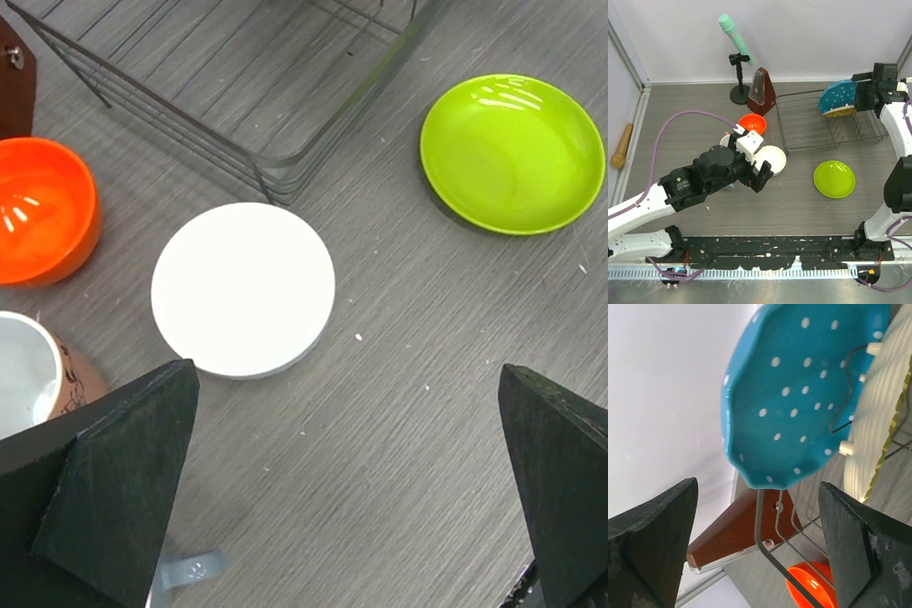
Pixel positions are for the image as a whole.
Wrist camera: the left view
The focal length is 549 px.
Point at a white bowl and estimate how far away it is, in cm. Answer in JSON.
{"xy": [244, 289], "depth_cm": 35.9}
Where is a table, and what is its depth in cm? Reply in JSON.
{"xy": [428, 379], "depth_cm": 40.2}
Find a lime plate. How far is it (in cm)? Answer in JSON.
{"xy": [512, 152], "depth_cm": 46.2}
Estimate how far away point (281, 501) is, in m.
0.372
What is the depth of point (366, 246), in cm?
43.4
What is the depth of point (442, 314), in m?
0.418
